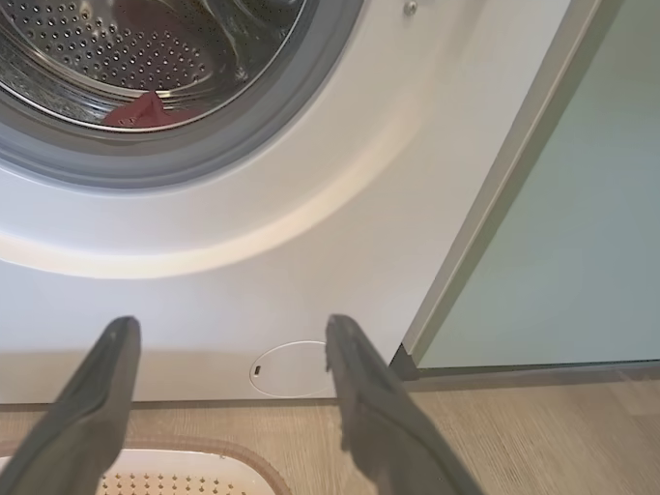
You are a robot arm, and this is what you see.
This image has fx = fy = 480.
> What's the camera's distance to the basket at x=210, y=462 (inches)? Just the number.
15.2
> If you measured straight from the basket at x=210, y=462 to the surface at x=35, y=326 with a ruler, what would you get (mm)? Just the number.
209
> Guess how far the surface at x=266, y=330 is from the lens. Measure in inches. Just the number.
18.9
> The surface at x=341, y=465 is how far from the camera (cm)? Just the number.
55.7
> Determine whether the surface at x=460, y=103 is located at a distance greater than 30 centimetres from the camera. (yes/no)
yes
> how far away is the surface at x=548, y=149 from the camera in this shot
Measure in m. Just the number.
0.416
